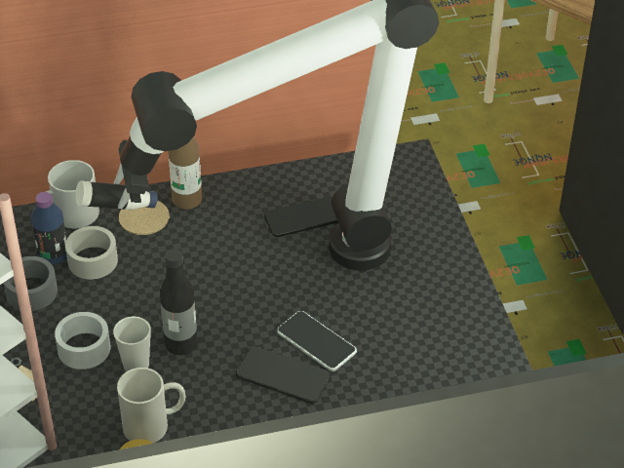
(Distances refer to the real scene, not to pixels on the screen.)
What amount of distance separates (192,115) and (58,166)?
58.2cm

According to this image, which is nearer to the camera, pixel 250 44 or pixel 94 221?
pixel 94 221

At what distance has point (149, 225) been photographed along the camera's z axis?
2.98m

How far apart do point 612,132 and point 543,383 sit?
1.84 m

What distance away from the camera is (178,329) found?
8.847 ft

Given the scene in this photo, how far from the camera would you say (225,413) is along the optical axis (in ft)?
8.71

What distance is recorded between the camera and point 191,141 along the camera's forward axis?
291.1cm

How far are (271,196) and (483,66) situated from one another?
187.3 centimetres

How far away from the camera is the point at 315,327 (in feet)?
9.14

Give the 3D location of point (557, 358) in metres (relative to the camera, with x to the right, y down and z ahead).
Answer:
(0.634, 0.321, 3.917)

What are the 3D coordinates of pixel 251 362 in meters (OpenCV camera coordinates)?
(-0.110, 0.231, 2.727)

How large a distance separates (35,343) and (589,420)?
0.87 meters

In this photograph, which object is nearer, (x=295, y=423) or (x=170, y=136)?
(x=295, y=423)

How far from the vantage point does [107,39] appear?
3.11m

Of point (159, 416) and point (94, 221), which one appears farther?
point (94, 221)

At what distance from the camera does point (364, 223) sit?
2.82 m

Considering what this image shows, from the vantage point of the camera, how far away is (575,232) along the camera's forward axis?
418.8 centimetres
